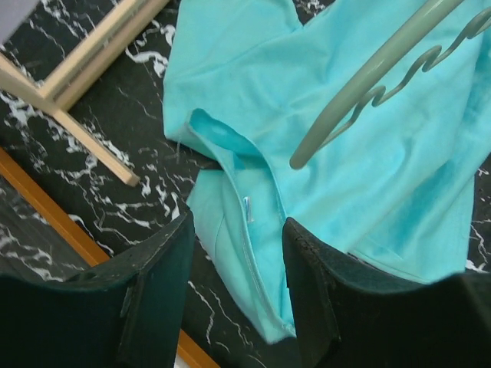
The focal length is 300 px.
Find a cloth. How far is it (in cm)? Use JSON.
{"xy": [384, 195], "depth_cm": 27.8}
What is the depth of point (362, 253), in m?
0.31
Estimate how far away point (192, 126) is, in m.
0.29
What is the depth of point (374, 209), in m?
0.28
